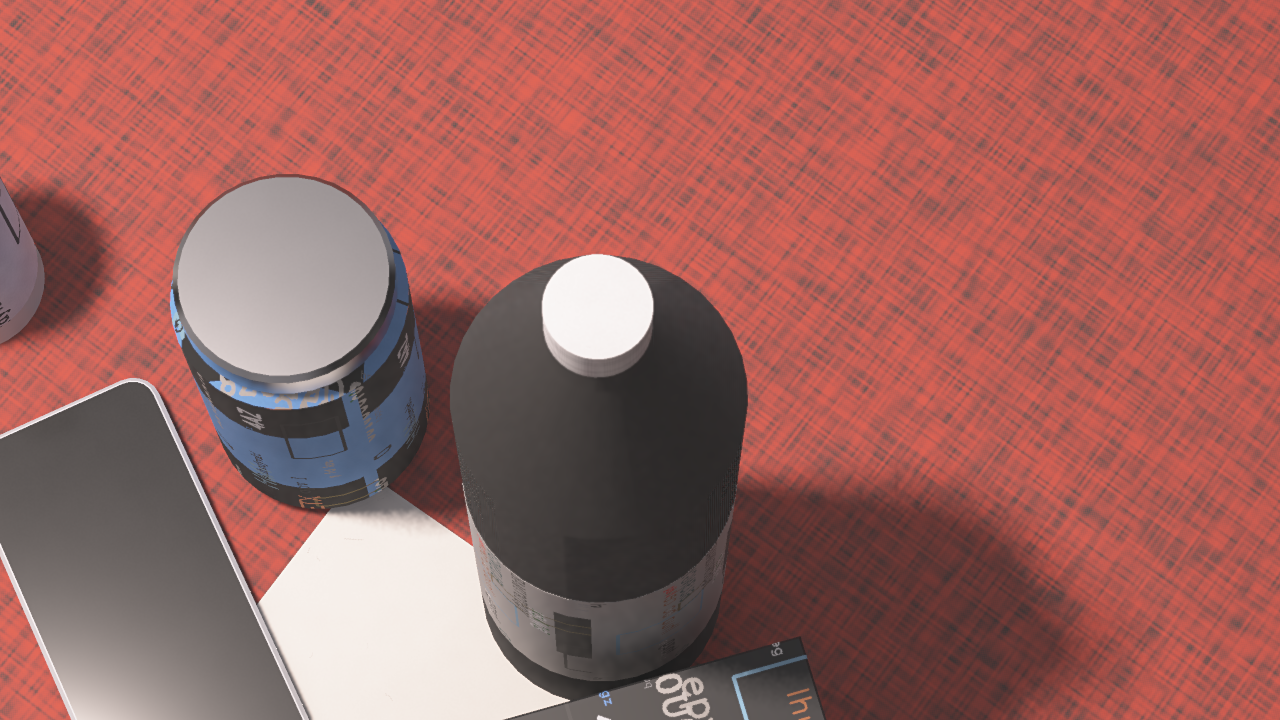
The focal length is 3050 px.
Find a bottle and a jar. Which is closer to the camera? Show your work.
Bottle: at (599, 469), depth ≈ 86.5 cm
Jar: at (302, 339), depth ≈ 99.2 cm
Comparison: 86.5 < 99.2
Answer: bottle
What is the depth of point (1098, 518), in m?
1.13
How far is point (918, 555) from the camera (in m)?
1.12
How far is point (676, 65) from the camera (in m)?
1.19
